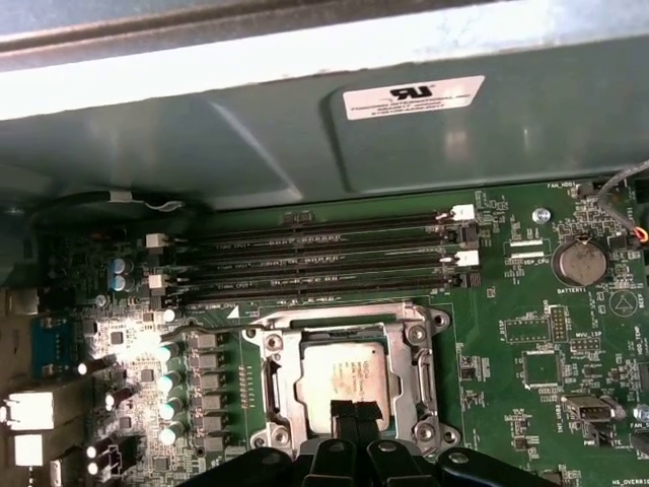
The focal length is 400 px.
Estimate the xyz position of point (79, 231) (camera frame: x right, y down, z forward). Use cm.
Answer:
(-13.6, -0.9, 22.0)

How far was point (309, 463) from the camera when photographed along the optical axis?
10.3 cm

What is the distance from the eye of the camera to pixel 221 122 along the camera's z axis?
100 mm

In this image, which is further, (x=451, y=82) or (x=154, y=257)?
(x=154, y=257)

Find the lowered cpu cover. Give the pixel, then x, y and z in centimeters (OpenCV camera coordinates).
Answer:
(421,381), at (4.6, 6.3, 18.8)

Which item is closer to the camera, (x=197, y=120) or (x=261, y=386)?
(x=197, y=120)

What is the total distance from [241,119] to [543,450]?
0.197m

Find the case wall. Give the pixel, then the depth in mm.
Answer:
(255,132), 107 mm

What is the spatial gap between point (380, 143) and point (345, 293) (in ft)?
0.306

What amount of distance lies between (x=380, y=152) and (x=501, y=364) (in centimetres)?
12.4

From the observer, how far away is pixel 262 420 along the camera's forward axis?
20.2 cm

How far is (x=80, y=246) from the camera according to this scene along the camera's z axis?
0.219 m

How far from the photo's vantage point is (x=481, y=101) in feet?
0.317

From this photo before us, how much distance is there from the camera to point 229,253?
0.683 feet

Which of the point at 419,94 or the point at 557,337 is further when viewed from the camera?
the point at 557,337

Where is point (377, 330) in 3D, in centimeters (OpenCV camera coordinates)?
(2.6, 3.9, 19.4)

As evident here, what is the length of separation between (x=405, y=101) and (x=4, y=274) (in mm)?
178

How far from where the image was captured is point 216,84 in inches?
2.24

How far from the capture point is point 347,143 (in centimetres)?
12.1
